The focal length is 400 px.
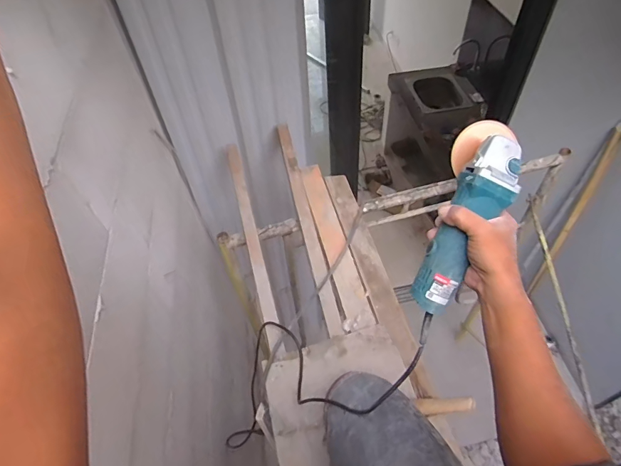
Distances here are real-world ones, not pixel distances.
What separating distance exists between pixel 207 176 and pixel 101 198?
781 mm

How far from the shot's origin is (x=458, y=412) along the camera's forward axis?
0.86 metres

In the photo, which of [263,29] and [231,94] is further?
[231,94]

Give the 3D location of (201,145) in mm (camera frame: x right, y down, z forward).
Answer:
(-397, -322, 1489)

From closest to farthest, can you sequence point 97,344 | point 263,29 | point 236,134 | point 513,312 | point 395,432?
point 513,312
point 395,432
point 97,344
point 263,29
point 236,134

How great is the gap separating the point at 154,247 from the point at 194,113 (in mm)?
521

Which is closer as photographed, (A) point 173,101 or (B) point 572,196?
(A) point 173,101

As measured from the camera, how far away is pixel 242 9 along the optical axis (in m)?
1.15

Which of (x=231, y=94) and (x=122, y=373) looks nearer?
(x=122, y=373)

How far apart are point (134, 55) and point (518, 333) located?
4.122 ft

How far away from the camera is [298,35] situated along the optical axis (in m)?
1.24

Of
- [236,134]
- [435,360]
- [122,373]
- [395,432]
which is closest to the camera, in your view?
[395,432]

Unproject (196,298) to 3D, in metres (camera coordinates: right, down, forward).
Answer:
(-0.407, 0.235, 1.470)

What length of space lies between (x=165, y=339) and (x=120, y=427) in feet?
1.13

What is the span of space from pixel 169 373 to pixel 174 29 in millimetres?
952

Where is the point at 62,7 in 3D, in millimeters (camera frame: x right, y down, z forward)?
(-489, -447, 819)

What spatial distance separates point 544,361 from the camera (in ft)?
1.42

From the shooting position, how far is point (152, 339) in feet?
3.26

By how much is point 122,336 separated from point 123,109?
590 millimetres

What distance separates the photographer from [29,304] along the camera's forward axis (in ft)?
0.58

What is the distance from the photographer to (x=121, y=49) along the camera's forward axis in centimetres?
113.8

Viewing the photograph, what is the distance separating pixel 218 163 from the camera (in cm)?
155.7

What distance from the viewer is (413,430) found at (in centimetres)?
64.3
